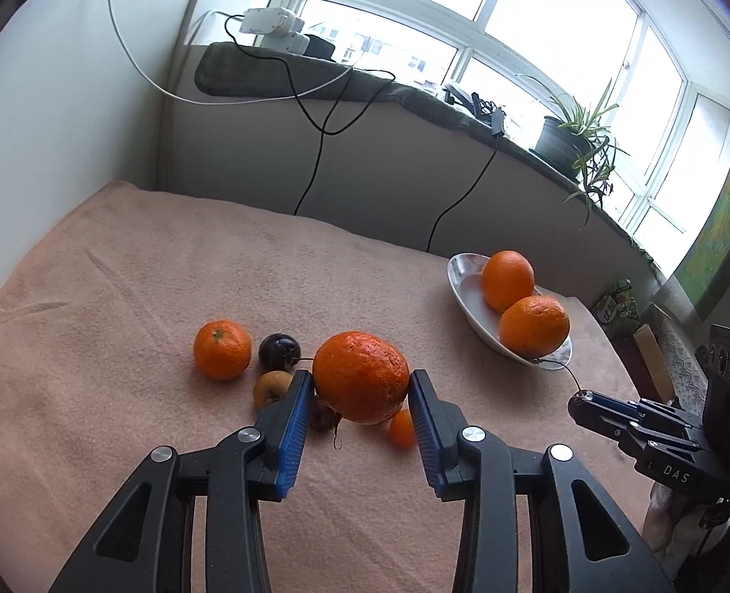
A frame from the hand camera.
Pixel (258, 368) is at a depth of 18.3 centimetres.
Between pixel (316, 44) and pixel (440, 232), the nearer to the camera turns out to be pixel (316, 44).
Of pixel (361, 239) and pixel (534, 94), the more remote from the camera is pixel (534, 94).
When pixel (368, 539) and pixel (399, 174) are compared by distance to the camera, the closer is pixel (368, 539).
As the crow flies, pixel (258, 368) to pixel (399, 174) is 38.6 centimetres.
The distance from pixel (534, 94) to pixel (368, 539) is 156.3 centimetres.
